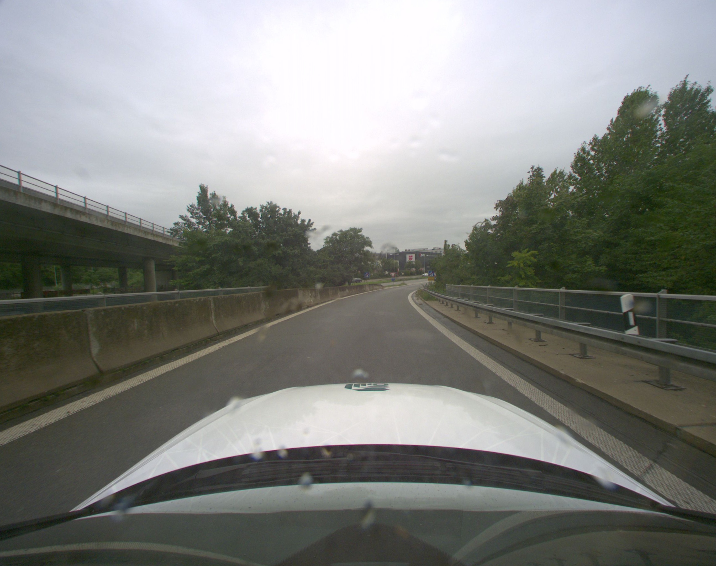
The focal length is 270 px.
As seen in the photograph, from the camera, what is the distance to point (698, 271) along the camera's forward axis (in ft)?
28.9

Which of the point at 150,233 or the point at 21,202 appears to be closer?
the point at 21,202

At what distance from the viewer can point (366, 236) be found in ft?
130

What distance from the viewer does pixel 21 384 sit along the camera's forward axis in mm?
3108

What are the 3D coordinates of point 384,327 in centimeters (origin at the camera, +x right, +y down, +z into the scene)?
(71, 151, 890)

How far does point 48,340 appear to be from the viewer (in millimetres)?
3474

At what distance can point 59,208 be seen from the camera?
53.8ft

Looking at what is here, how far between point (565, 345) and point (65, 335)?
27.7ft

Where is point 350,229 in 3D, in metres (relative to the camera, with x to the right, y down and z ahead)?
(-1.91, -7.77, 40.76)

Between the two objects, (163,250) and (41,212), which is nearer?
(41,212)

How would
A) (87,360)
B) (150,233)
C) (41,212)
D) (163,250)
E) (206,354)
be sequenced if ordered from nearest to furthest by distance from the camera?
(87,360) → (206,354) → (41,212) → (150,233) → (163,250)

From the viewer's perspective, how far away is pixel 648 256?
12396 millimetres

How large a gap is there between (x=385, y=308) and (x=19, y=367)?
1270 cm

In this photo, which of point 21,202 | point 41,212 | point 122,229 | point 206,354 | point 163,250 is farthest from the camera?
point 163,250

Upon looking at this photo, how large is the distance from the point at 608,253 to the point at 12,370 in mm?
23000

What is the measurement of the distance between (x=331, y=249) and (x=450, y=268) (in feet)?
57.2

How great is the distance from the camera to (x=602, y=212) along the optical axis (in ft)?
70.3

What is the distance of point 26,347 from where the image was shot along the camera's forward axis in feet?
10.7

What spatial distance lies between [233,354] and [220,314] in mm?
2192

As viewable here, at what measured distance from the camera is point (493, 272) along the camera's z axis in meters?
15.1

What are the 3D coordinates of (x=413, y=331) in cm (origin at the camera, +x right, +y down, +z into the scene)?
(153, 149, 812)

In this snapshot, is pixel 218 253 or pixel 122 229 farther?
pixel 122 229

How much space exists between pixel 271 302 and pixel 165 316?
5.37m
